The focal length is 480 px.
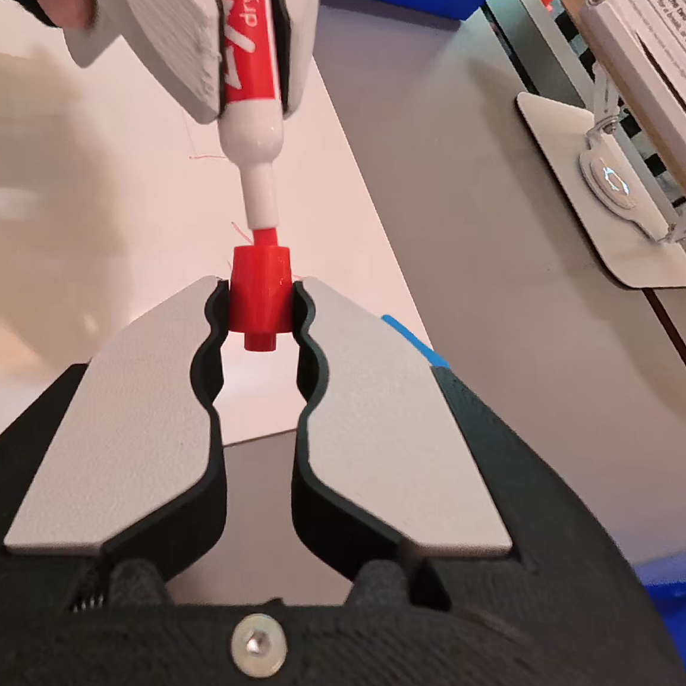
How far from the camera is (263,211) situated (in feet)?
0.396

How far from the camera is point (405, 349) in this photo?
0.338 ft

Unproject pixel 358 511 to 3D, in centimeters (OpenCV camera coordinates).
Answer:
(0.1, 2.3, 7.1)

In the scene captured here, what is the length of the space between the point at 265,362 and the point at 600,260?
36.3 centimetres

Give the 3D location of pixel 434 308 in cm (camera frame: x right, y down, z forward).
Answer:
(5.4, -2.3, 31.5)

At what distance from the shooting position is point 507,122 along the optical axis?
0.485 meters

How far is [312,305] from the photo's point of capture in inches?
4.48

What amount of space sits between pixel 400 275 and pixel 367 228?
0.119ft

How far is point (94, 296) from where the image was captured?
190 mm

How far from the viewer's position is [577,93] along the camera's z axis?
61.7 centimetres

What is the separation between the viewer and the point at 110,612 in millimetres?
51

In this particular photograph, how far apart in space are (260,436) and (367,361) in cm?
12.8

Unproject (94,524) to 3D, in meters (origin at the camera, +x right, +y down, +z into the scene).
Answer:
(-0.034, 0.025, 0.062)

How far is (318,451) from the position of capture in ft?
0.256

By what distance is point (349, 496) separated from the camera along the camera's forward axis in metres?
0.072
